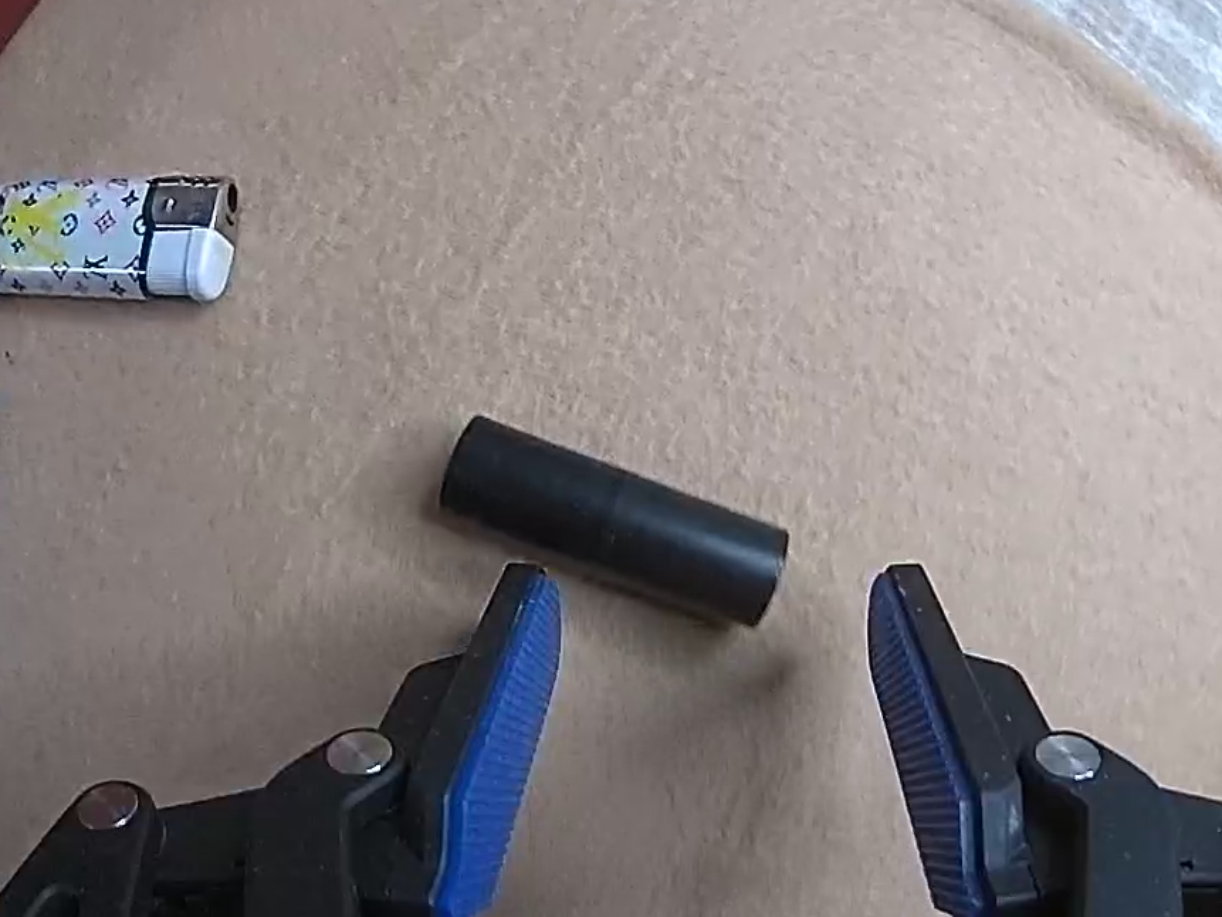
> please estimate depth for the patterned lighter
About 13.0cm.
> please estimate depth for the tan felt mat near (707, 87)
About 16.0cm.
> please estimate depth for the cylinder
About 12.8cm.
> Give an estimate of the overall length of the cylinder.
I'd guess 5.3cm.
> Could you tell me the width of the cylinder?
Probably around 1.6cm.
